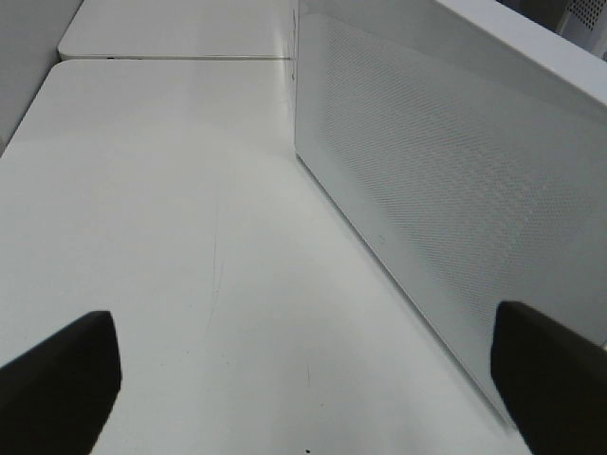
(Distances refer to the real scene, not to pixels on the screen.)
<question>So how far is the spot at 229,231 from the spot at 170,95? No need to be exact.</question>
<answer>Roughly 0.26m</answer>
<question>What's the camera depth reading for the spot at 376,175? No need to be exact.</question>
<answer>Roughly 0.40m</answer>
<question>Could you check which is nearer to the camera, the spot at 492,209 or the spot at 170,95?</question>
<answer>The spot at 492,209</answer>
<question>How far from the spot at 88,141 is the spot at 54,202? No need to be exact.</question>
<answer>Roughly 0.10m</answer>
